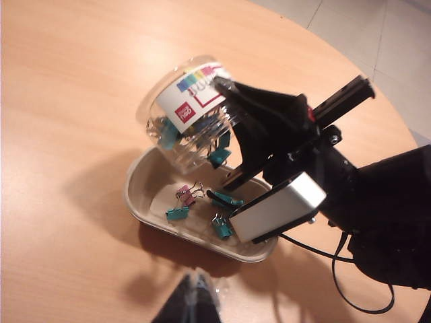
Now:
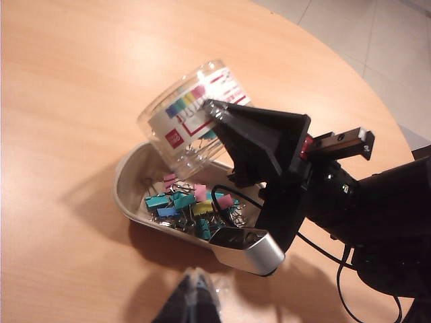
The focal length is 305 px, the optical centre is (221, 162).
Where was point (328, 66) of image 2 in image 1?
[338, 71]
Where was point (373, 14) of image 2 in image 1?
[383, 18]
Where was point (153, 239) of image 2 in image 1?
[162, 242]
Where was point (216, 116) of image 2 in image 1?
moved
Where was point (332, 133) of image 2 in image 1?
moved
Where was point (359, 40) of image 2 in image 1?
[369, 44]
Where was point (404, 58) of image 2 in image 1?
[415, 62]
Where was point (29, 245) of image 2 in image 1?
[42, 246]
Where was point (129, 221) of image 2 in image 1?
[139, 223]
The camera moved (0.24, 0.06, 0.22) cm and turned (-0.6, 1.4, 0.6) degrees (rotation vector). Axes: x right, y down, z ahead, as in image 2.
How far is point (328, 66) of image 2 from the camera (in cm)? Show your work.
In image 1: (338, 71)
Lens distortion: small
Without the rotation = (338, 71) rotated by (0.6, -1.4, -0.6) degrees = (329, 67)
Parallax in x = 329 − 328 = 1 px, too small to triangulate
Depth by eye ≈ 69.9 cm
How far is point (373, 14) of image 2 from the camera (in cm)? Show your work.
In image 1: (383, 18)
Lens distortion: small
Without the rotation = (383, 18) rotated by (0.6, -1.4, -0.6) degrees = (373, 14)
Parallax in x = 373 − 373 = 0 px, too small to triangulate
Depth by eye ≈ 285.4 cm
